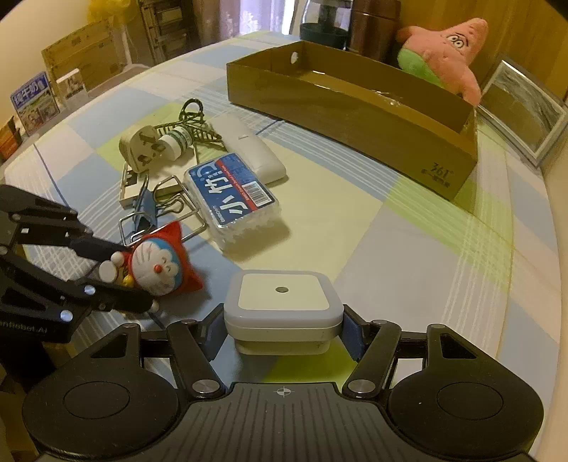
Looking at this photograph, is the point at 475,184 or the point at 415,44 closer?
the point at 475,184

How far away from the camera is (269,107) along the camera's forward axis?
0.32 metres

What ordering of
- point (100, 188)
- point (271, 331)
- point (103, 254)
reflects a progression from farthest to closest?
1. point (100, 188)
2. point (103, 254)
3. point (271, 331)

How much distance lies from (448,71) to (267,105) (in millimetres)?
374

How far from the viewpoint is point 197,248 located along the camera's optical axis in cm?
21.3

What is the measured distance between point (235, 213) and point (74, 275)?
166mm

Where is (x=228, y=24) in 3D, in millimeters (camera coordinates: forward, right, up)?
(1420, -411, 1633)

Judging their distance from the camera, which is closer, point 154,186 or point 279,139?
point 154,186

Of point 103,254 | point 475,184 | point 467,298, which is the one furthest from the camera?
point 475,184

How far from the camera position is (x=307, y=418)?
4.7 centimetres

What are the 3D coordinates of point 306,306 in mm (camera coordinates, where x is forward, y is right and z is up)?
(119, 10, -27)

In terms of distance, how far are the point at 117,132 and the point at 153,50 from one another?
1.94 m

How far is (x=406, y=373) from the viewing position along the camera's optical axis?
159 mm

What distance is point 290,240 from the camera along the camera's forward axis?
22.3 centimetres

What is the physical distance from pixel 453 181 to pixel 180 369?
0.978 feet

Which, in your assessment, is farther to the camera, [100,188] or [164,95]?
[164,95]

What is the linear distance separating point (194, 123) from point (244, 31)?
1.77m

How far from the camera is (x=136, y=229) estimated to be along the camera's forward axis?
21.4cm

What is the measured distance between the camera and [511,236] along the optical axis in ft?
0.80

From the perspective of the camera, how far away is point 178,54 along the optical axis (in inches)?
66.97

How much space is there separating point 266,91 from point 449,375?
1.134ft

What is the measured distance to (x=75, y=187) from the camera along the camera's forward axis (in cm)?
24.6

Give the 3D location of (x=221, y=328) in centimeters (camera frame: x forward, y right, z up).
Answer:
(11.7, -2.9, -3.8)
